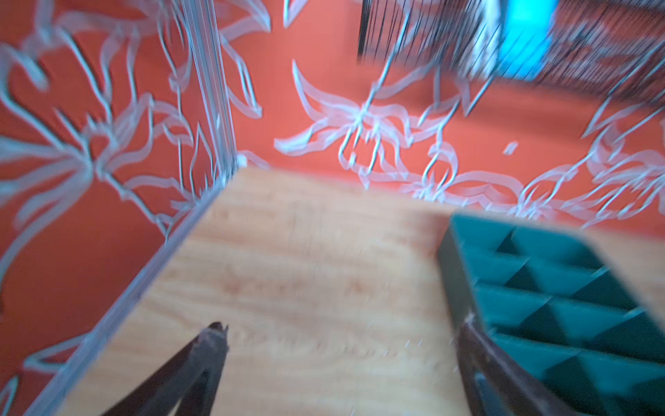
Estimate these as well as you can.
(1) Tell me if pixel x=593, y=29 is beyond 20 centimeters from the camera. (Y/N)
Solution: Y
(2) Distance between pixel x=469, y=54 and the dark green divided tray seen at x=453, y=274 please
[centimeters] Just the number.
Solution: 28.2
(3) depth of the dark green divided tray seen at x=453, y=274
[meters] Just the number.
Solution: 0.353
